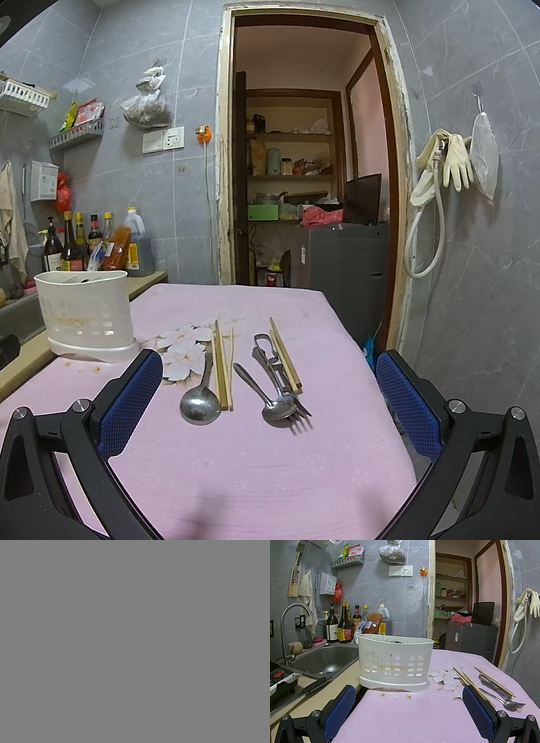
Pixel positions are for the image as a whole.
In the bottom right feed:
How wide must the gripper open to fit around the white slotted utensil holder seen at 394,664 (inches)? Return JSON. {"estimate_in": 7.0}
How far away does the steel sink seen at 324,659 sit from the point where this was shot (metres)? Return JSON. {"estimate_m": 0.650}
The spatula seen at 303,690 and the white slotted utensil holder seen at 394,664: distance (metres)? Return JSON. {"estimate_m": 0.238}
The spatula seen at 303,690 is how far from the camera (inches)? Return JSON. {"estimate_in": 8.4}
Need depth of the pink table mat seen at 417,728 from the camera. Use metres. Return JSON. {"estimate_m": 0.197}
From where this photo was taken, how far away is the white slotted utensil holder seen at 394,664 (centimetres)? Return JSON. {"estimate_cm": 29.0}
